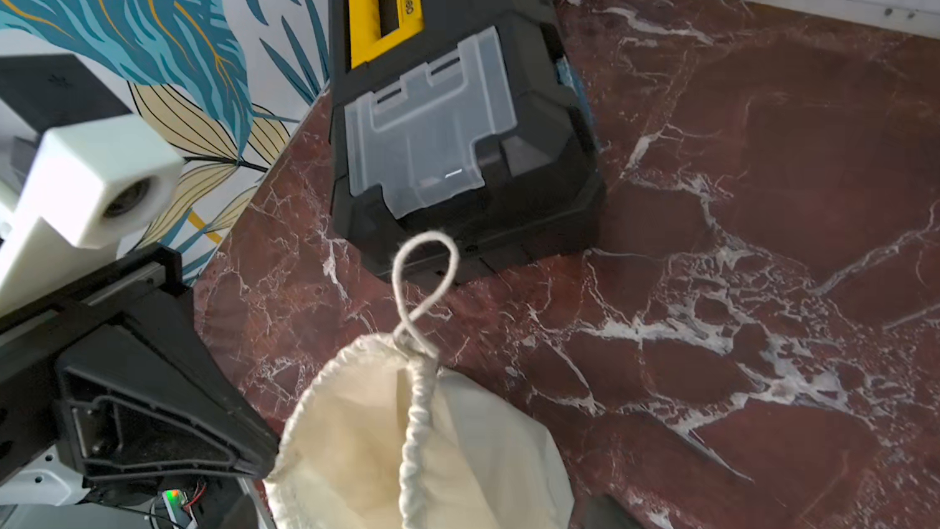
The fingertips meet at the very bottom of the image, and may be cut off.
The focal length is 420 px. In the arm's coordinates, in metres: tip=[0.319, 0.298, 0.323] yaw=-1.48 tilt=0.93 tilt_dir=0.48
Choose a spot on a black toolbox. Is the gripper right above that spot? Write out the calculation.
Black toolbox: pixel (461, 133)
Where the gripper would land: (581, 471)
Offset right in the picture: about -0.030 m
Offset up in the picture: about 0.199 m
Picture right, in the arm's axes = (cos(yaw), sin(yaw)) = (cos(-1.48), sin(-1.48)) = (0.091, -0.996)
Picture up, in the arm's axes = (-sin(yaw), cos(yaw)) = (0.996, 0.091)
Move = offset right * picture right + offset up * picture up = -0.030 * (0.091, -0.996) + 0.199 * (0.996, 0.091) = (0.195, 0.048) m
Target = tip + move = (0.319, 0.298) + (0.195, 0.048) = (0.514, 0.346) m
Length of the move = sqrt(0.195^2 + 0.048^2) = 0.201 m
Lined up (within 0.02 m)? 0.201 >= 0.02, so no
